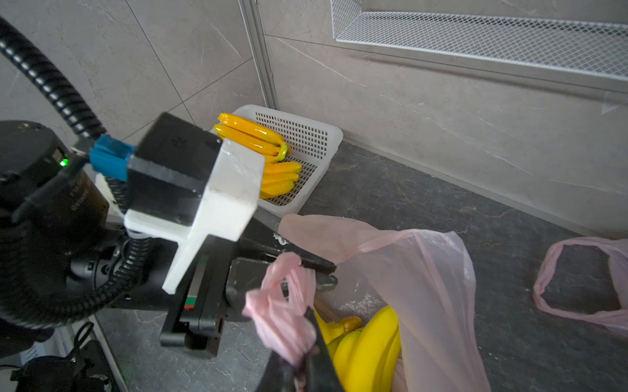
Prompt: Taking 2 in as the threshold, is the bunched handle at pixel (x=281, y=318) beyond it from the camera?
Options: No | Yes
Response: Yes

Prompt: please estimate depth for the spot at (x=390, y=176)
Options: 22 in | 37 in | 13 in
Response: 22 in

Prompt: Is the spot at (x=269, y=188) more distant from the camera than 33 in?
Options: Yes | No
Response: No

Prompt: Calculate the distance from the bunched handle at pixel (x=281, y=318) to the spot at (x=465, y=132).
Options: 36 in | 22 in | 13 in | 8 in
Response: 22 in

